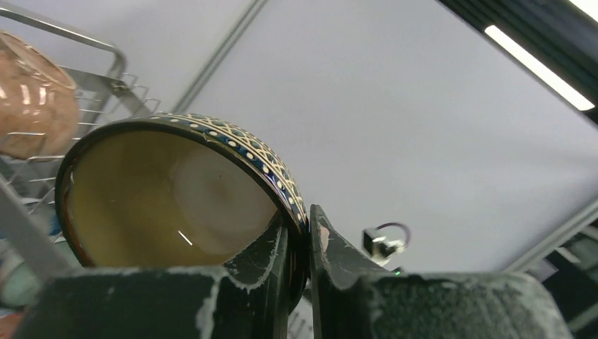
Prompt: With point column 101, row 306 as zero, what's the depth of point column 215, row 134 (centimetres)?
Response: 8.3 cm

Prompt: Tell me how far it is between point column 289, row 94 and point column 276, row 18. Report lengths in centimetres.
Response: 22.6 cm

Prompt: Which one is closer to the lens, point column 276, row 18 or point column 38, row 145, in this image?
Response: point column 38, row 145

Prompt: Kindly provide the distance between point column 101, row 306 and point column 252, row 274. Report lengths in centimetres.
Response: 4.0 cm

Prompt: What's the as-the-crow-flies distance from point column 38, row 145 to point column 215, row 134 (centimetres)?
Response: 23.9 cm

Prompt: Compare the depth of point column 427, row 143 and point column 252, row 274. Which is farther?
Response: point column 427, row 143

Prompt: Estimate depth: point column 289, row 94. Report lengths in centimetres.
Response: 90.5 cm

